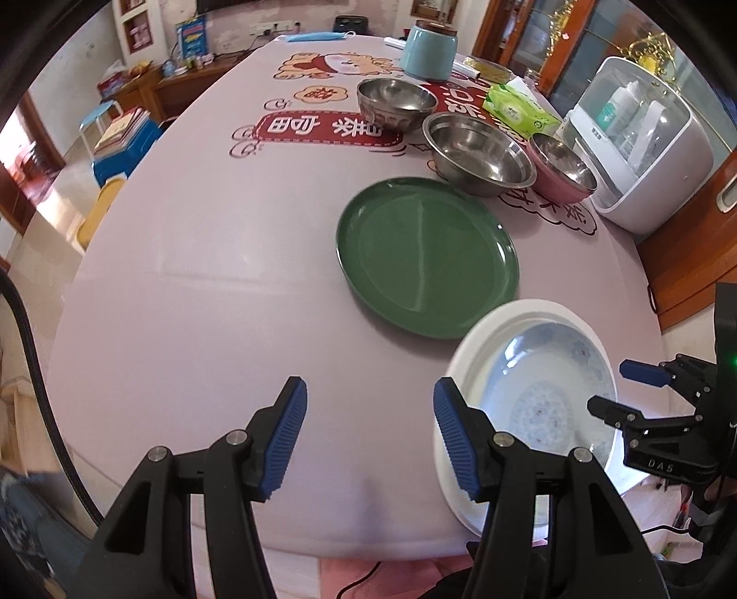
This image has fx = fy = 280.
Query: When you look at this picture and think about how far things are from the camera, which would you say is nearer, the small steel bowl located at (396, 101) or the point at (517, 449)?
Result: point at (517, 449)
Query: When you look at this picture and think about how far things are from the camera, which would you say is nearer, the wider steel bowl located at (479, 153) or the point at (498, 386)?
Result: point at (498, 386)
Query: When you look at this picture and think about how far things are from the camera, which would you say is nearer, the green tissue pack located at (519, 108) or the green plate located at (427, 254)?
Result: green plate
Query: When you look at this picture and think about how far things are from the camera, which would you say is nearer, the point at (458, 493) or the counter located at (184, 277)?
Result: point at (458, 493)
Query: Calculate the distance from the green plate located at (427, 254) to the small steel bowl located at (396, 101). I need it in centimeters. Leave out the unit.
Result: 24.7
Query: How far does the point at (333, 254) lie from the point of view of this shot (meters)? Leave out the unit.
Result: 0.249
